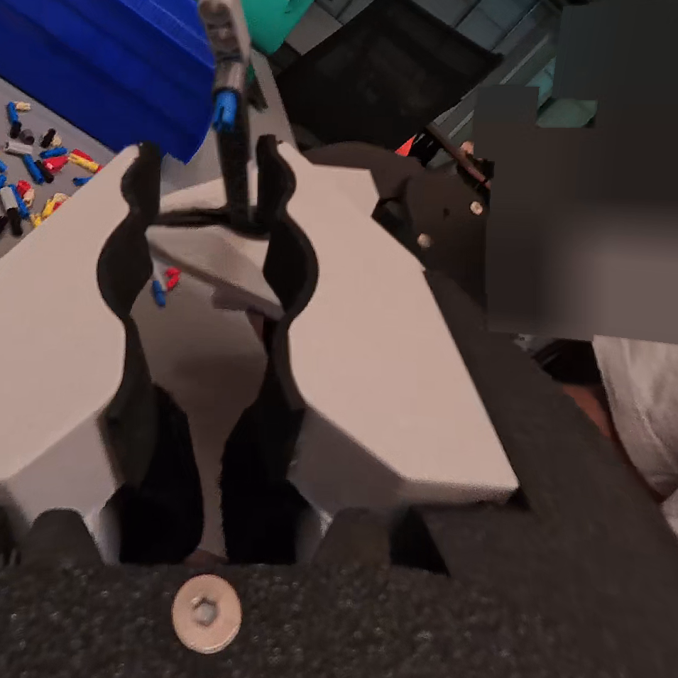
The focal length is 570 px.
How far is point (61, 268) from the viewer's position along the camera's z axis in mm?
87

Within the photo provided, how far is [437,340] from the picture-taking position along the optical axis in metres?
0.09

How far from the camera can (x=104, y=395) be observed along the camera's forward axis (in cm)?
7.2

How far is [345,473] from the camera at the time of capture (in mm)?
74

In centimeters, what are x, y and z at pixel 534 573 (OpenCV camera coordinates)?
(1.7, 2.1, 6.8)

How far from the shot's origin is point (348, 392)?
0.08 m

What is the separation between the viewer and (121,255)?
0.09m

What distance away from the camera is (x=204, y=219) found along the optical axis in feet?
0.58

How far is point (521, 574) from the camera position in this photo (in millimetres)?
68

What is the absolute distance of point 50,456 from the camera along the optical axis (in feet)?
0.21
